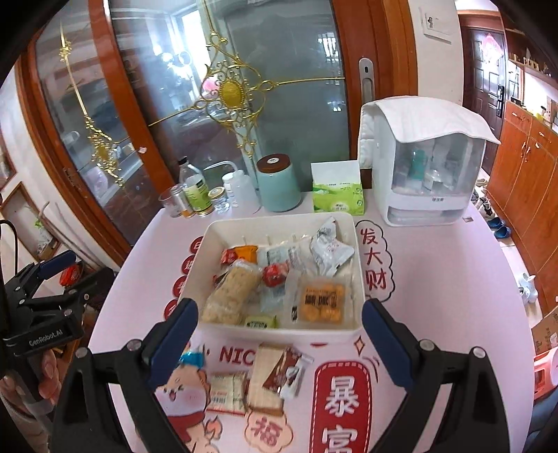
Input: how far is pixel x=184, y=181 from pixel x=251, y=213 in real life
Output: around 229 mm
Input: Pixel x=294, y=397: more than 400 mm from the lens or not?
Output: no
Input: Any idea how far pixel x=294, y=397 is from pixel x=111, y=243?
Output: around 1358 mm
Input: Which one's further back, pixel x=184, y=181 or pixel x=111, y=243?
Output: pixel x=111, y=243
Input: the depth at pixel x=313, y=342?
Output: around 326 mm
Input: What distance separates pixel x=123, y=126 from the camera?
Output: around 486 mm
